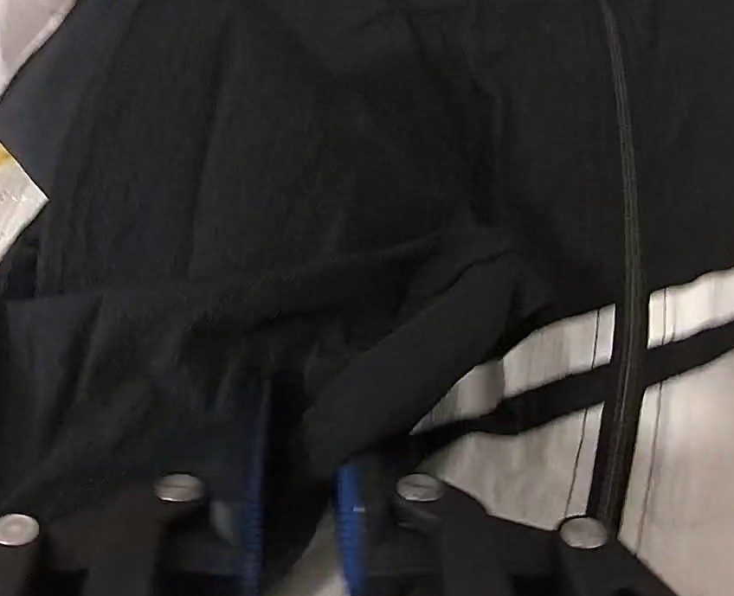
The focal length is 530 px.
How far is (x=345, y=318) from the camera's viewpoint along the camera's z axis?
0.140 m

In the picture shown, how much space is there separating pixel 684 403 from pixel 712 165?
0.099 m

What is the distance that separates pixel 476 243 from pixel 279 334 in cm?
5.8

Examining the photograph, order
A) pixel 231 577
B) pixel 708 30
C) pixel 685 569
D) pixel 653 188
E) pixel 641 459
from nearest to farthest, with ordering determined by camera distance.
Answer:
pixel 231 577 < pixel 685 569 < pixel 641 459 < pixel 653 188 < pixel 708 30

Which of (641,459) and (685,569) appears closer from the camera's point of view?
(685,569)

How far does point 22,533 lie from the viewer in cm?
6.0

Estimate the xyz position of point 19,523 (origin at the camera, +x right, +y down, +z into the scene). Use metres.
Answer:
(-0.049, 0.034, 0.061)

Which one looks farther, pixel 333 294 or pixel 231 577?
pixel 333 294

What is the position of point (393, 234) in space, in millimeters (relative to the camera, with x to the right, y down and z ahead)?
(7, -17, 146)

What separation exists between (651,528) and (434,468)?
0.226 feet

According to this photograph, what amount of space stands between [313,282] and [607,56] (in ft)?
0.593

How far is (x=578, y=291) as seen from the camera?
167 millimetres

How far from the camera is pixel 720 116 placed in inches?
7.41

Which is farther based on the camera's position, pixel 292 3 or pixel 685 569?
pixel 292 3

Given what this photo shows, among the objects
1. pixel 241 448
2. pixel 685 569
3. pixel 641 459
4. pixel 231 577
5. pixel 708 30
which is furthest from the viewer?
pixel 708 30

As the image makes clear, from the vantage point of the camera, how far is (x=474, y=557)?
0.067 metres

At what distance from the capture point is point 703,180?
17.7cm

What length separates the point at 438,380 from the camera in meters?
0.122

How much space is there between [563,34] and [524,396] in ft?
0.571

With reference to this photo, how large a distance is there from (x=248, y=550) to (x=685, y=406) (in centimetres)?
13.7

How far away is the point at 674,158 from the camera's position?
0.603 ft

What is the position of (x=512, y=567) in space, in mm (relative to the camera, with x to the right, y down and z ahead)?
(22, 39, 70)

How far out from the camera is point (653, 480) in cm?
13.7
